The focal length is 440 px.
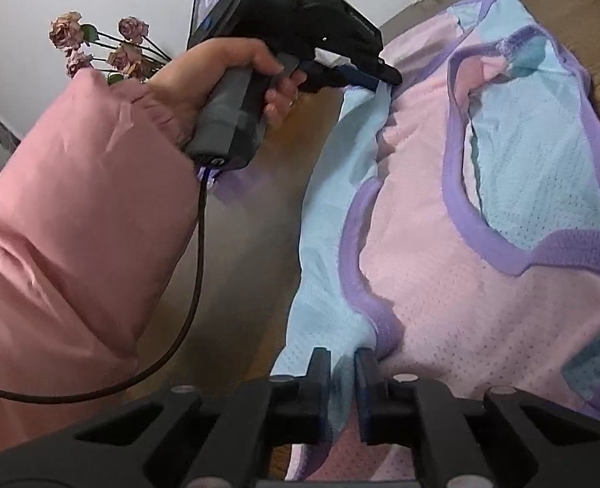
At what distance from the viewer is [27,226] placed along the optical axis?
231 mm

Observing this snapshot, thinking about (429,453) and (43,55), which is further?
(43,55)

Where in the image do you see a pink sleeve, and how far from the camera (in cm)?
[61,228], 23.6 cm

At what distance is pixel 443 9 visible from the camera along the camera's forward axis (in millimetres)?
478

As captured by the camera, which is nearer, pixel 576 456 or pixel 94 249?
pixel 576 456

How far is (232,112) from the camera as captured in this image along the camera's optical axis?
0.281 m

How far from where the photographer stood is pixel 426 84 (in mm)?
323

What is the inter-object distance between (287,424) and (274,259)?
28.1 cm

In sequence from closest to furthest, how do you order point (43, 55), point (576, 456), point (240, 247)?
point (576, 456)
point (240, 247)
point (43, 55)

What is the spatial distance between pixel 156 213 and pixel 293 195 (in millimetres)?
202

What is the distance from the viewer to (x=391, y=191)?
25.3 centimetres

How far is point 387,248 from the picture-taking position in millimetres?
219

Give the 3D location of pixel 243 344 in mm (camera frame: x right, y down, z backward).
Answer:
(-40, 70, -306)

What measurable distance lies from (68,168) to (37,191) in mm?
24

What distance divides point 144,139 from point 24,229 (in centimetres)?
9.3

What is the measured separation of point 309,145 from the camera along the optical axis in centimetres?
53.3

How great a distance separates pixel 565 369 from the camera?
0.325ft

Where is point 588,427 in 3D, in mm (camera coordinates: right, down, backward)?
(51, 33, -62)
